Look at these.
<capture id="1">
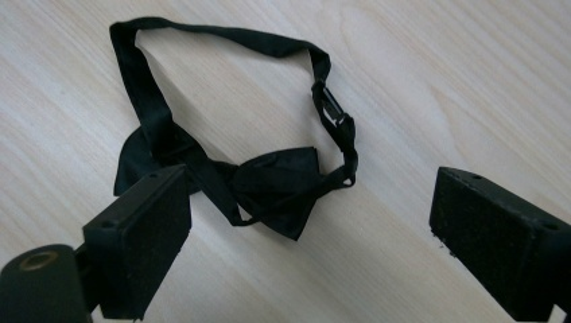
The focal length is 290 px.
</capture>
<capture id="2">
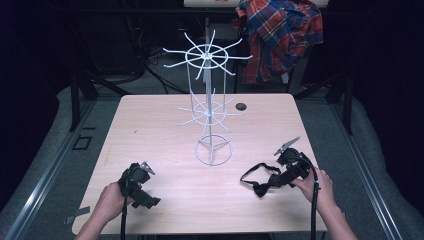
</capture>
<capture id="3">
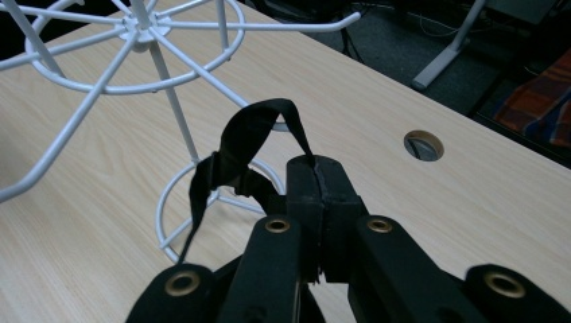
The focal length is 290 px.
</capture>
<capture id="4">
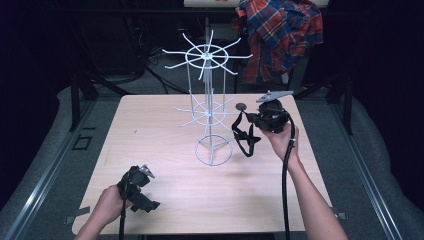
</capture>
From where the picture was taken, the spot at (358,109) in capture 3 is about 15.6 in away.
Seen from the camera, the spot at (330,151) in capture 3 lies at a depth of 14.1 in.
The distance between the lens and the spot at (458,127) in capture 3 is 15.1 in.
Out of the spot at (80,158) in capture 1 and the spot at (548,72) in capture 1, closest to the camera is the spot at (80,158) in capture 1.
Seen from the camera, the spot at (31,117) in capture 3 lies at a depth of 14.9 in.
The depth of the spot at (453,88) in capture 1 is 6.7 in.
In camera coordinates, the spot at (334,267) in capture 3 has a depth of 3.2 in.
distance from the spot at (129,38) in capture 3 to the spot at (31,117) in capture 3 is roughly 13.8 in
